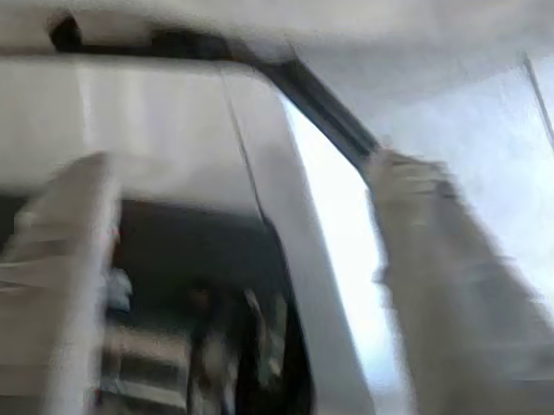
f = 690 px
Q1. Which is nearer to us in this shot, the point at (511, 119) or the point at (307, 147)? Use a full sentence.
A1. Of the point at (307, 147) and the point at (511, 119), the one nearer the lens is the point at (307, 147).

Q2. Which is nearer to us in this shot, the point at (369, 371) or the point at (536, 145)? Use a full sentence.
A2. Of the point at (536, 145) and the point at (369, 371), the one nearer the lens is the point at (369, 371).

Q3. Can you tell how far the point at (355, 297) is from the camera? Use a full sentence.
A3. The depth of the point at (355, 297) is 46 cm.

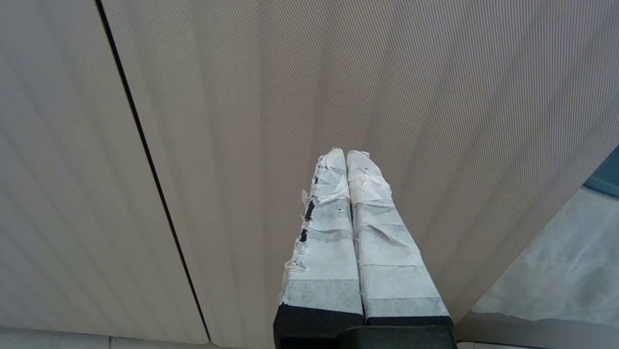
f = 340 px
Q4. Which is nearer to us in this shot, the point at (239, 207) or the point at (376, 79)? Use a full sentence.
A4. Of the point at (376, 79) and the point at (239, 207), the one nearer the lens is the point at (376, 79).

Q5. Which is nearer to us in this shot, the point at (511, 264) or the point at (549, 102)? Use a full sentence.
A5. Of the point at (549, 102) and the point at (511, 264), the one nearer the lens is the point at (549, 102).

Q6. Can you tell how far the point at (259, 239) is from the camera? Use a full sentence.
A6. The depth of the point at (259, 239) is 37 cm.

